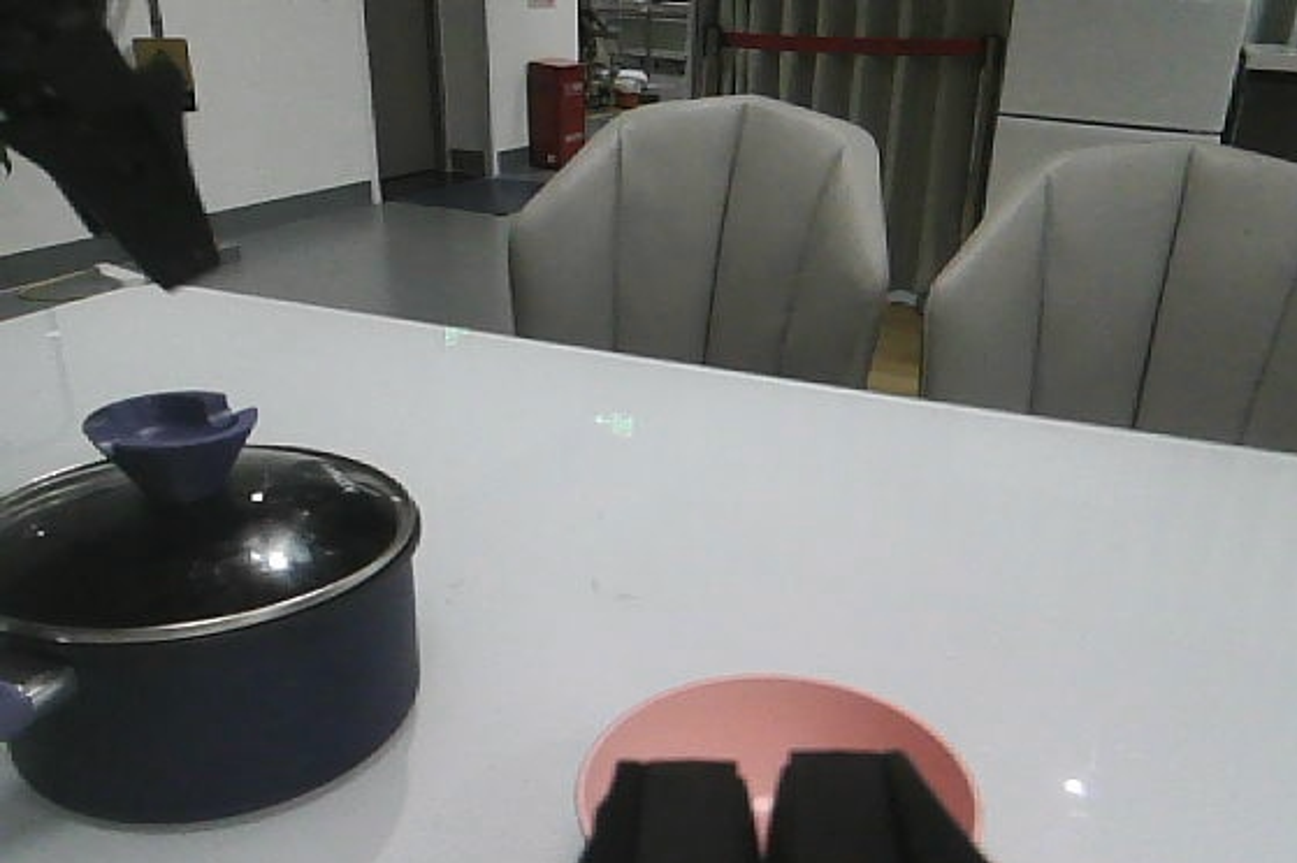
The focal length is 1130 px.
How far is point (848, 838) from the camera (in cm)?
10.1
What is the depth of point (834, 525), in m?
0.71
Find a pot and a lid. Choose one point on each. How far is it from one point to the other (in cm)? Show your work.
Pot: pixel (209, 615), depth ≈ 40.2 cm
Lid: pixel (105, 562), depth ≈ 43.4 cm
Offset across the image ≈ 5.7 cm
Depth offset = 43.4 - 40.2 = 3.2 cm
Straight-line distance = √(offset across the image² + depth offset²) = √(5.7² + 3.2²) = 6.5 cm
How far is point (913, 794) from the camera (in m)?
0.11
